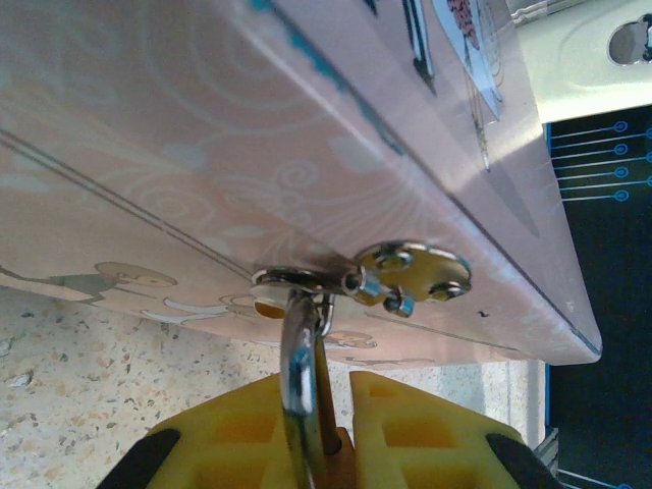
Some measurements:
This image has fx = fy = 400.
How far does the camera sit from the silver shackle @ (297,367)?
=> 56 millimeters.
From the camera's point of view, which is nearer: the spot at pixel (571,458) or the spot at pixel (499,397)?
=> The spot at pixel (499,397).
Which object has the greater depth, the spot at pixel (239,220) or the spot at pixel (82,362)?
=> The spot at pixel (82,362).
